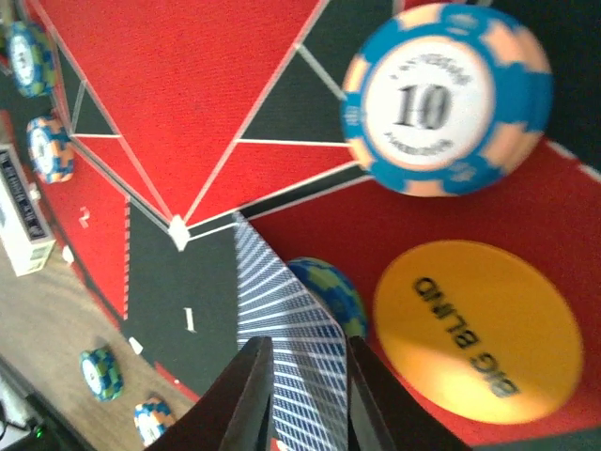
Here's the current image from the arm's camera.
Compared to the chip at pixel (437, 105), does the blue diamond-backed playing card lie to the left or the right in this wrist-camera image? left
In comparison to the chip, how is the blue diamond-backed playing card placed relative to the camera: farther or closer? farther
